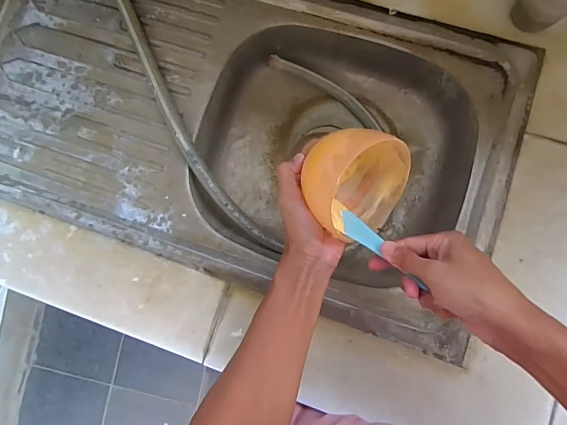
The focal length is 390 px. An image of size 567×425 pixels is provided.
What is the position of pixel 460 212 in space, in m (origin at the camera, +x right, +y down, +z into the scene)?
(0.224, -0.002, 0.500)

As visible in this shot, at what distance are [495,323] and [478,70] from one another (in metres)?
0.343

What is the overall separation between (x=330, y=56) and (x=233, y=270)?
35.0 centimetres

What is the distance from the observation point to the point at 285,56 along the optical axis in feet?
1.937

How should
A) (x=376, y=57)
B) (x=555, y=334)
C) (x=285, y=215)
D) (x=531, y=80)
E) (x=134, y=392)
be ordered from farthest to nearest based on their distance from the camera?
(x=134, y=392)
(x=376, y=57)
(x=531, y=80)
(x=285, y=215)
(x=555, y=334)

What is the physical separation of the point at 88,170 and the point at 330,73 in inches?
15.16

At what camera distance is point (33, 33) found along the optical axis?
1.731 feet

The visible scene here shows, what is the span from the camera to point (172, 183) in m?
0.515

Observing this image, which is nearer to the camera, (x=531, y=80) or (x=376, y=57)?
(x=531, y=80)

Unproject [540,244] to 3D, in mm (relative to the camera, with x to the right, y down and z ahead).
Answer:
(305, 35, 474)

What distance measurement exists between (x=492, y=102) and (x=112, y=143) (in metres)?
0.506

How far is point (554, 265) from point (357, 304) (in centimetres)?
23.6

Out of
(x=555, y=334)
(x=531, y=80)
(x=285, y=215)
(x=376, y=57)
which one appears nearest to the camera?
(x=555, y=334)

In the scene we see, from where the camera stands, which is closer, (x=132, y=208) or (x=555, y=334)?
(x=555, y=334)

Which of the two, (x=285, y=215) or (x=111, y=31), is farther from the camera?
(x=111, y=31)

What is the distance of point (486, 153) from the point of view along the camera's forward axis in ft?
1.620

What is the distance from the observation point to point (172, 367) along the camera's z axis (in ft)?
4.416

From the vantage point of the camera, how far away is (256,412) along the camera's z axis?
360 mm

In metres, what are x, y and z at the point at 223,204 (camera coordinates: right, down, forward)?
(-0.079, -0.013, 0.513)

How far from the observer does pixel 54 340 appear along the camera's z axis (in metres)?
1.391

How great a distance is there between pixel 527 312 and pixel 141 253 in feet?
1.366

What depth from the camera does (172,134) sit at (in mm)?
505

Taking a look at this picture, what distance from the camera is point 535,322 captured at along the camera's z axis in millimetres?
300
